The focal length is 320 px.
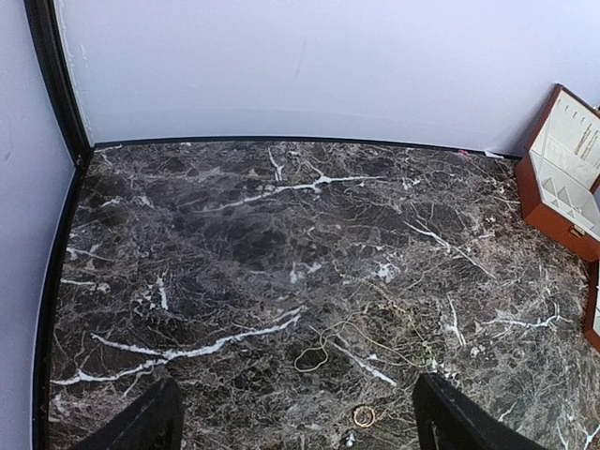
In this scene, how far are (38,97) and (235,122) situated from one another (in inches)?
12.11

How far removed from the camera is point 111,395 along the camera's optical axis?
25.1 cm

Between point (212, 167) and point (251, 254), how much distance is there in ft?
0.50

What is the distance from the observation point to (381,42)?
1.352ft

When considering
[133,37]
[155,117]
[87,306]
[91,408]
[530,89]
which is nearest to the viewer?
[91,408]

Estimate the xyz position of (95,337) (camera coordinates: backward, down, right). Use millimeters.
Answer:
(-280, 117, -206)

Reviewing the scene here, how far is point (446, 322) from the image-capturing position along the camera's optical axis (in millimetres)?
359

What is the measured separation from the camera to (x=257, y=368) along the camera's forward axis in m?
0.30

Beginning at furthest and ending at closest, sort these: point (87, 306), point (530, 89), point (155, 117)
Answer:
1. point (530, 89)
2. point (155, 117)
3. point (87, 306)

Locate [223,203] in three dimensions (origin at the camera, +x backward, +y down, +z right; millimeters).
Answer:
(-411, -29, -89)

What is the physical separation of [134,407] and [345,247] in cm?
35.1

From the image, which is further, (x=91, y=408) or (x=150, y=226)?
(x=150, y=226)

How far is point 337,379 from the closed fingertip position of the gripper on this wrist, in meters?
0.24

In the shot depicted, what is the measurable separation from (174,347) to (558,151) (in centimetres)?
81.7

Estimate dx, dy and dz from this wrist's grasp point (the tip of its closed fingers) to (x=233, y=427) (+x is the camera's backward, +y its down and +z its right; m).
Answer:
(-0.167, 0.135, -0.057)

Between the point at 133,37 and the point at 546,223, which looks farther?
the point at 546,223

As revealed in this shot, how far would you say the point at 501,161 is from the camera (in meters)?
0.61

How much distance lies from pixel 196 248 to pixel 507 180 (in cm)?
61.7

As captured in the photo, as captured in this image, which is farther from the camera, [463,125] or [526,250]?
[463,125]

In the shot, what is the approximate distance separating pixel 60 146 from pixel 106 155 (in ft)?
0.27

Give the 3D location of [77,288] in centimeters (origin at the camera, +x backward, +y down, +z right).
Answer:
(-30.6, 7.1, -24.4)

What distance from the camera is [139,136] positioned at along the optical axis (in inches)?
18.79

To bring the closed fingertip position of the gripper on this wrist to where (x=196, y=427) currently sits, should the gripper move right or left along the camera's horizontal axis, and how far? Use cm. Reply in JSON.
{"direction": "left", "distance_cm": 9.2}

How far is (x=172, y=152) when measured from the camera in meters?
0.45

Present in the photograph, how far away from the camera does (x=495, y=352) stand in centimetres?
34.2

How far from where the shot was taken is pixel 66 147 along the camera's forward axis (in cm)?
41.8

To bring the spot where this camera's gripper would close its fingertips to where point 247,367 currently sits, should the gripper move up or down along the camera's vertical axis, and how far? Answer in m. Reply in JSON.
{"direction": "down", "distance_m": 0.086}
